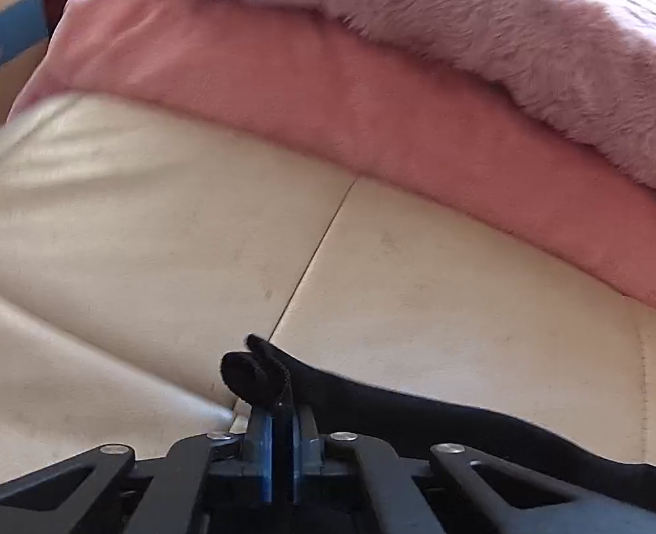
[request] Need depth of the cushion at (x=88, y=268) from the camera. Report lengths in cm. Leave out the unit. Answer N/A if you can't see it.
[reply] 22.5
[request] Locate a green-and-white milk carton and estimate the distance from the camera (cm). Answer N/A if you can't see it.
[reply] N/A
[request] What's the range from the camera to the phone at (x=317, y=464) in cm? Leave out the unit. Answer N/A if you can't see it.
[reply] N/A
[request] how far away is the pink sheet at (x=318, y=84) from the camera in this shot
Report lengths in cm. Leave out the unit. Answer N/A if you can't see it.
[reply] 31.6
